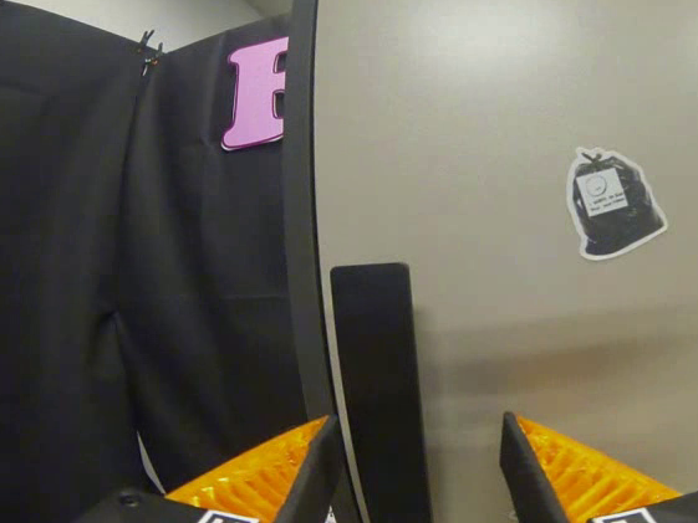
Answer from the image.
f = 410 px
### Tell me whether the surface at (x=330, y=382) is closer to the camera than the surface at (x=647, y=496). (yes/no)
no

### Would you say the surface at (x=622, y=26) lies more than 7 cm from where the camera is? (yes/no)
yes

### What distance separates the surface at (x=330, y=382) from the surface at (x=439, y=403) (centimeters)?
5.3 cm

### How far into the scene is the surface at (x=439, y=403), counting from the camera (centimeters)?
17.3 cm

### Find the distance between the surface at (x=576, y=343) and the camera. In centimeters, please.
14.9 cm

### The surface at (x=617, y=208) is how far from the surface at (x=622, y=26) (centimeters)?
11.4 cm

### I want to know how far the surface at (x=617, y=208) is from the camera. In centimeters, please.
14.1 cm

